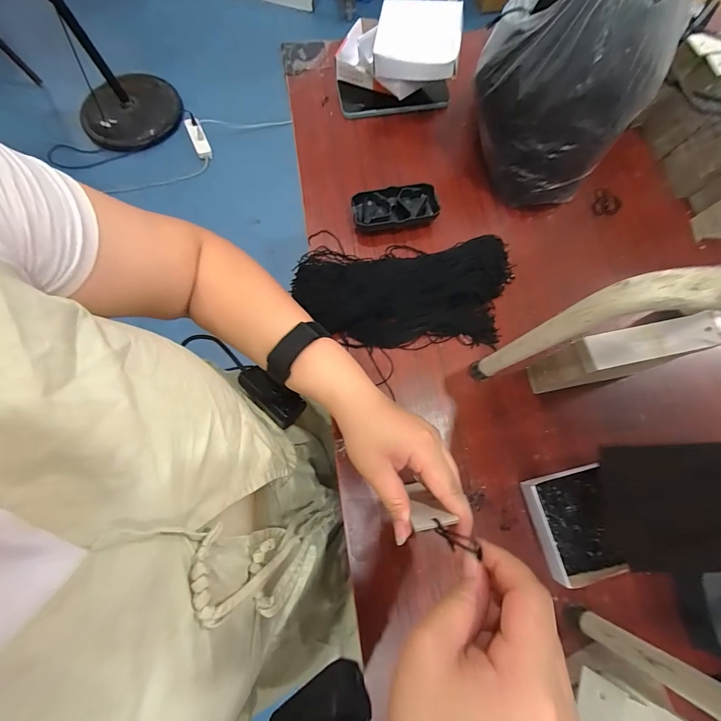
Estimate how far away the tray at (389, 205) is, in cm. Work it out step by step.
Endpoints: (352, 215), (438, 201)
Actual span ≈ 11.3 cm
Apparent span = √((438 − 352)² + (215 − 201)²) = 87 px
Focal length ≈ 350 px
Depth = focal length × actual span / apparent span = 350 × 11.3 / 87 = 45.5 cm
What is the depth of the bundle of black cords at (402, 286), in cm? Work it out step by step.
Endpoints: (291, 286), (512, 281)
Actual span ≈ 26.7 cm
Apparent span = √((512 − 291)² + (286 − 281)²) = 221 px
Depth = focal length × actual span / apparent span = 350 × 26.7 / 221 = 42.3 cm
